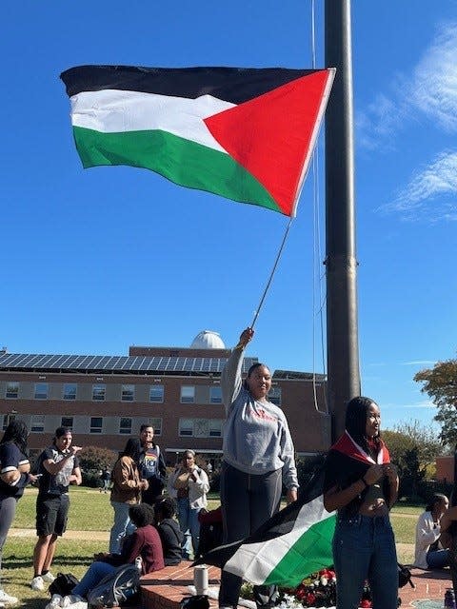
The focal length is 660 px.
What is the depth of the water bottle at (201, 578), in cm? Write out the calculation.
Edge pixels: (200, 565), (200, 595)
Actual size ≈ 23.1 cm
Apparent size = 595 - 565 = 30 px
Depth = focal length · actual size / apparent size = 660 · 23.1 / 30 = 508.2 cm
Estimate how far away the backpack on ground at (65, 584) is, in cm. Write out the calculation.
Edge pixels: (50, 584), (77, 584)
Actual size ≈ 24.9 cm
Apparent size = 77 - 50 = 27 px
Depth = focal length · actual size / apparent size = 660 · 24.9 / 27 = 608.7 cm
